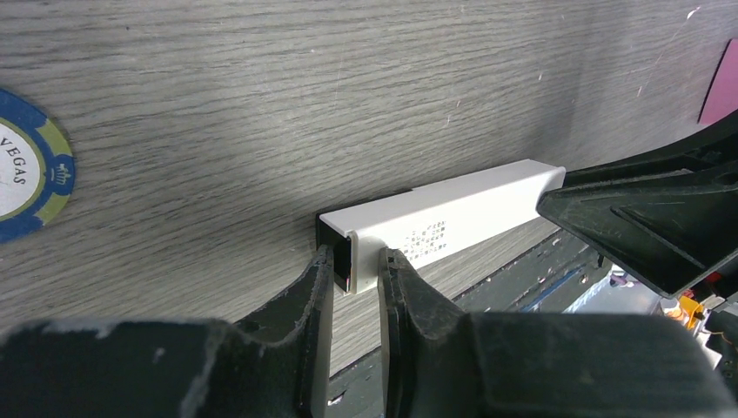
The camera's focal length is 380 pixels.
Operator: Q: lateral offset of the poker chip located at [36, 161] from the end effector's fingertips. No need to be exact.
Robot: Close to 8cm left.
